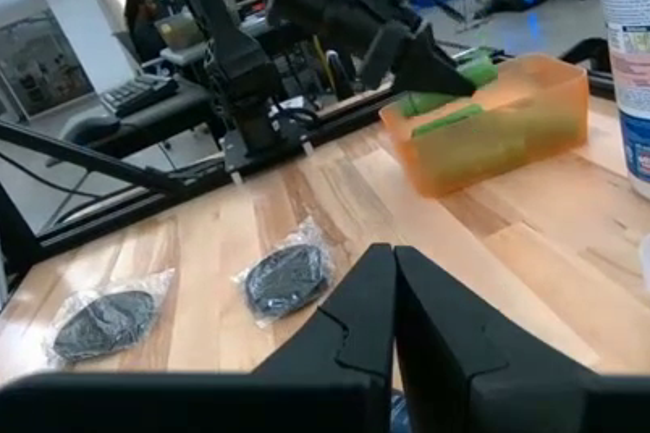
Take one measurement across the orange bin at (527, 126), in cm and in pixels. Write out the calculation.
Real span ~ 18.2 cm
Edge pixels: (398, 155), (588, 87)
Span in pixels = sqrt((588 - 398)**2 + (155 - 87)**2) = 202 px
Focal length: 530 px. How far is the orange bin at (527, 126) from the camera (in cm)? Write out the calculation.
Depth = focal length * real span / span in pixels = 530 * 18.2 / 202 = 47.8 cm
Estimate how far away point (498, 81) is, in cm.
58.9
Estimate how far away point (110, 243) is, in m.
0.698
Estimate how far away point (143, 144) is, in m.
1.120
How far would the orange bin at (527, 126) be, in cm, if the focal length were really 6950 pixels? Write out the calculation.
Depth = focal length * real span / span in pixels = 6950 * 18.2 / 202 = 626.2 cm
